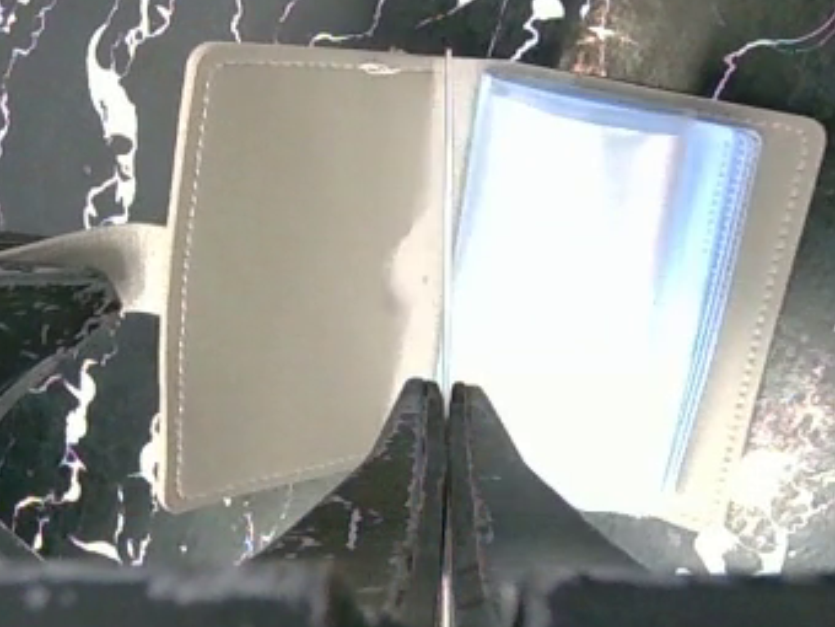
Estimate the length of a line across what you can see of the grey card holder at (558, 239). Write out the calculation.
Real span ≈ 15.0 cm
Opposite edges: (108, 274), (778, 297)
Apparent span = √((778 - 108)² + (297 - 274)²) = 670 px
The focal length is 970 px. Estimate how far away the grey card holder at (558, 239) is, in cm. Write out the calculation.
Distance = focal length · real span / apparent span = 970 · 15.0 / 670 = 21.7 cm
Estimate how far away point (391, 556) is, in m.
0.082
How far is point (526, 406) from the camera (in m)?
0.243
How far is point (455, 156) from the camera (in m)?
0.231
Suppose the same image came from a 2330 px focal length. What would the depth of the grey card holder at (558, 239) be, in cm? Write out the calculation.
Distance = focal length · real span / apparent span = 2330 · 15.0 / 670 = 52.2 cm
